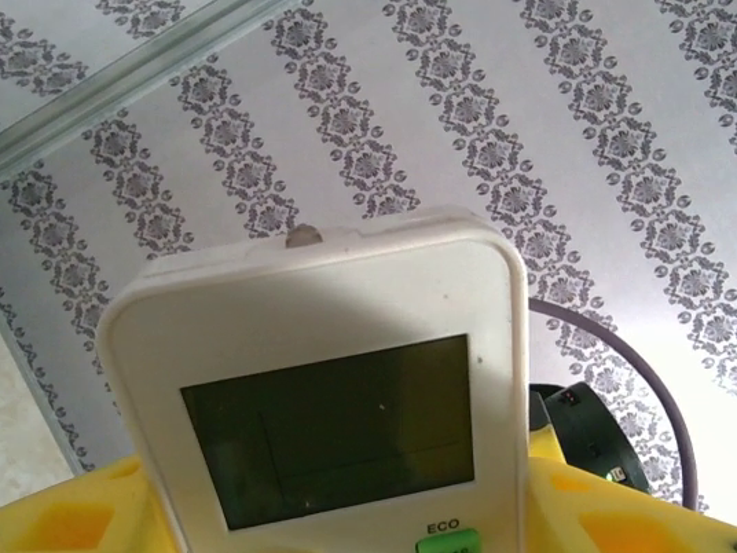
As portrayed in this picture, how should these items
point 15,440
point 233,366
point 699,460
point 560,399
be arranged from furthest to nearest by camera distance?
point 699,460 > point 15,440 > point 560,399 > point 233,366

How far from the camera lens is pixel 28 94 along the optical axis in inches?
24.37

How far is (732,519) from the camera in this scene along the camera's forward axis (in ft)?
2.091

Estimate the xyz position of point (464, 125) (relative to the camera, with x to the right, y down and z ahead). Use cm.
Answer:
(11.2, -17.7, 64.5)

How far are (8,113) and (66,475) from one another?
1.432ft

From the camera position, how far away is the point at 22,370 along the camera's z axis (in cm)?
68.4

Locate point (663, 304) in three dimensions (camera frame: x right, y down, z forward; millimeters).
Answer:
(342, 33, 635)

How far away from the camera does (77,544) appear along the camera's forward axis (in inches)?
2.50

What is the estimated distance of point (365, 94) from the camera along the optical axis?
653 millimetres

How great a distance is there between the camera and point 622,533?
0.220 feet

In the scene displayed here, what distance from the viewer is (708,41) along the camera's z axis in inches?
24.33

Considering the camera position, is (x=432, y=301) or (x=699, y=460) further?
(x=699, y=460)

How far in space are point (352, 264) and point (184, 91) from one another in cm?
68.9

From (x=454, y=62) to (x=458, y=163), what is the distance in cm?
11.7

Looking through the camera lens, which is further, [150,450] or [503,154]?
[503,154]

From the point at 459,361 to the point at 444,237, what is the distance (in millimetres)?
16

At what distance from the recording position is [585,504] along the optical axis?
0.072 m

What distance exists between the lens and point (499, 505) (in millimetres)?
72

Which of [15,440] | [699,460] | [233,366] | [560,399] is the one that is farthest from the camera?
[699,460]

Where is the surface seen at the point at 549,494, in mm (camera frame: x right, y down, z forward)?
(25, 30, 75)

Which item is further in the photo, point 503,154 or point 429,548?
point 503,154

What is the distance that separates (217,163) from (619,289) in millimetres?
507

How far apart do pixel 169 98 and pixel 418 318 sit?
697 millimetres
